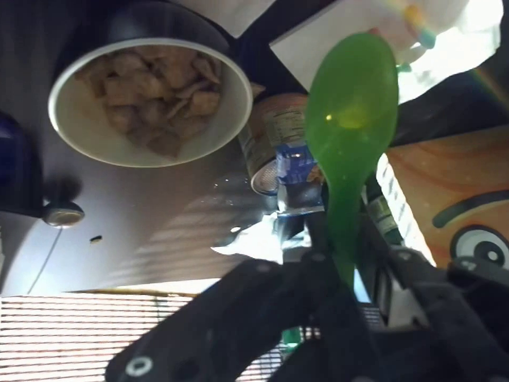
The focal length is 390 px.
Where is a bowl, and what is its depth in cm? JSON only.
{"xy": [152, 23], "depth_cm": 18.4}
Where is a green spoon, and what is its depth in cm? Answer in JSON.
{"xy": [352, 105], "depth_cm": 13.8}
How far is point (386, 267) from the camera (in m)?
0.12
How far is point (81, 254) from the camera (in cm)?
54.6
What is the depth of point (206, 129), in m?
0.27
